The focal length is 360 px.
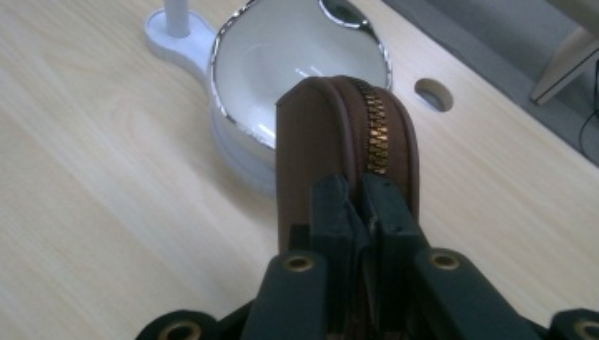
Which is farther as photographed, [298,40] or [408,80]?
[408,80]

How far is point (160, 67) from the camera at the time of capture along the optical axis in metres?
0.338

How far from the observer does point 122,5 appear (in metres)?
0.364

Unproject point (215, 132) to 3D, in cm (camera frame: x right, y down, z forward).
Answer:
(-6.9, -3.1, 30.4)

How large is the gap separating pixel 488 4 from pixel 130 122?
2.078 meters

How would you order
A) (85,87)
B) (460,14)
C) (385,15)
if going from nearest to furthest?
(85,87), (385,15), (460,14)

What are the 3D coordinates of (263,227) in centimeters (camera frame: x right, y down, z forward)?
(-2.8, 4.5, 28.6)

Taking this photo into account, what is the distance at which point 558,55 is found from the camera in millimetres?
1670

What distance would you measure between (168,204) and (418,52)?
341mm

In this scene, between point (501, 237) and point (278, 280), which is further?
point (501, 237)

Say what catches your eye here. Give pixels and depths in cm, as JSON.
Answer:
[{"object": "bowl", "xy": [298, 55], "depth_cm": 29.3}, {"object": "pouch", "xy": [343, 147], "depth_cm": 11.8}]

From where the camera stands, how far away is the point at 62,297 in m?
0.234

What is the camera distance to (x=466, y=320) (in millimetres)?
55

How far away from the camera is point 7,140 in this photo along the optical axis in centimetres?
27.4

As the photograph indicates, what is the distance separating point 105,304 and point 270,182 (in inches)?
5.46

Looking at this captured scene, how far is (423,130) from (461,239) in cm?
12.0

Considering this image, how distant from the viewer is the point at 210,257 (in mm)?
266

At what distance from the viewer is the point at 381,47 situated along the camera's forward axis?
0.253 meters
